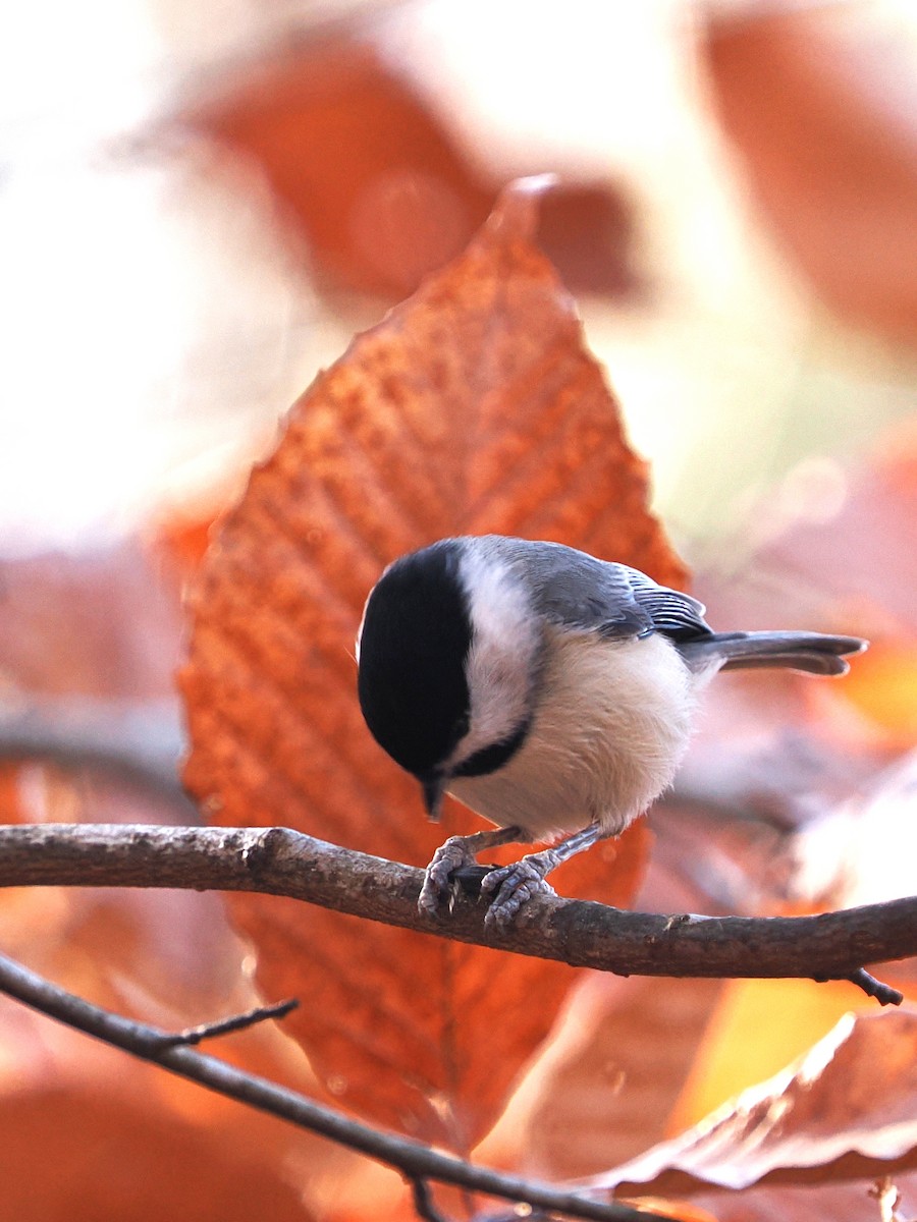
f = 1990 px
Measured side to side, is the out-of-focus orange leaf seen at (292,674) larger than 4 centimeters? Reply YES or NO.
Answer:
YES
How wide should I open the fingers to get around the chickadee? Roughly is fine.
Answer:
6 centimeters
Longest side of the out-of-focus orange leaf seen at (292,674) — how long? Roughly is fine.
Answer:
14 centimeters
